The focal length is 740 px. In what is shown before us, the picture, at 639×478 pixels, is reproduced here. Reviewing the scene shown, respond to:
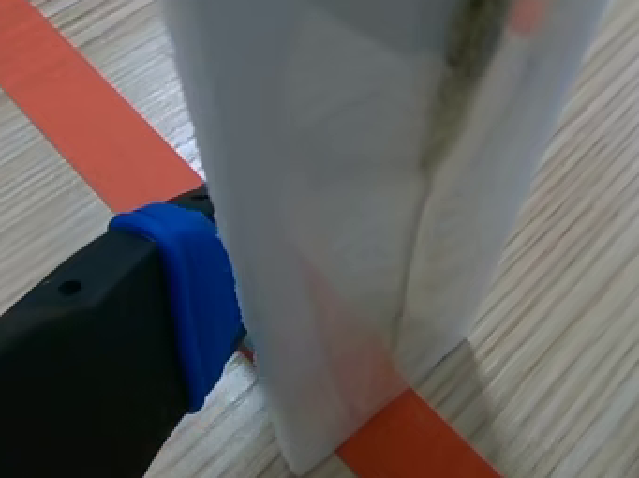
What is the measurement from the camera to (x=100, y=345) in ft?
0.304

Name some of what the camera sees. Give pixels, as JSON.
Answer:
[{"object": "card", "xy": [411, 55]}]

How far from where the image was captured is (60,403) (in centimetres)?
8.7

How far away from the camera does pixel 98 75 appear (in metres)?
0.192

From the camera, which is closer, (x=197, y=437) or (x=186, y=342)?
(x=186, y=342)

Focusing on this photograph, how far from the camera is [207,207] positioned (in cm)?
11.5

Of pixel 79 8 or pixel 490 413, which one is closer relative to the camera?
pixel 490 413

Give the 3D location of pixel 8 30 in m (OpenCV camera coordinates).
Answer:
(-0.080, -0.054, 0.199)

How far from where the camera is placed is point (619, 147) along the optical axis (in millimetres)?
182

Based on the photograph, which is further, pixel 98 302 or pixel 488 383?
pixel 488 383

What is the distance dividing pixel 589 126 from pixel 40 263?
5.36 inches

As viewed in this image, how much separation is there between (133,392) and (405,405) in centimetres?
6.8

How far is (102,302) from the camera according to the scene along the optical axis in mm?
92

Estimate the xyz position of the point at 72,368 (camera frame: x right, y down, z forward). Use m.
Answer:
(-0.027, 0.014, 0.088)

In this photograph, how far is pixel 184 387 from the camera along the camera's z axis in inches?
4.54

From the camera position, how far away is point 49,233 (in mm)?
172

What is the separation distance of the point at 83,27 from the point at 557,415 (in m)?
0.153
